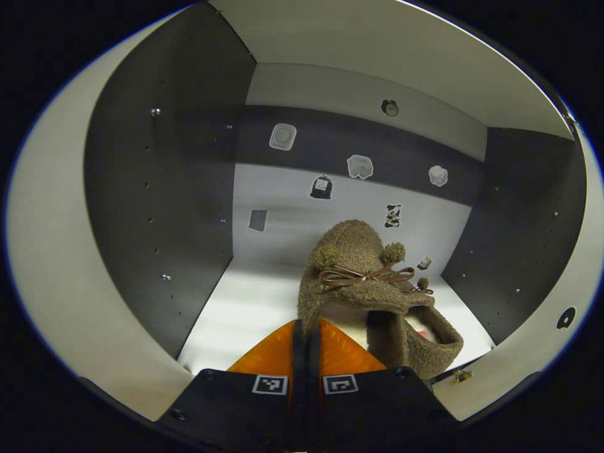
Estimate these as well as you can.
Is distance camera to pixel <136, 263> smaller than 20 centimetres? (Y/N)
Y
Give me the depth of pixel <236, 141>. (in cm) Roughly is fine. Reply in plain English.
The z-distance from the camera to pixel <236, 141> is 30 centimetres.
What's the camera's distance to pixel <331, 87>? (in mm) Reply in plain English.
Pixel <331, 87> appears at a camera distance of 262 millimetres.
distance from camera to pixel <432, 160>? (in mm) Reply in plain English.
From the lens, pixel <432, 160> is about 308 millimetres away.
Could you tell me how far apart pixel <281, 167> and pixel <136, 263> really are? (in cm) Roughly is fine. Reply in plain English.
The actual distance between pixel <281, 167> and pixel <136, 263> is close to 27 centimetres.
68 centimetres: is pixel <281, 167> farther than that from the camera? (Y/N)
N
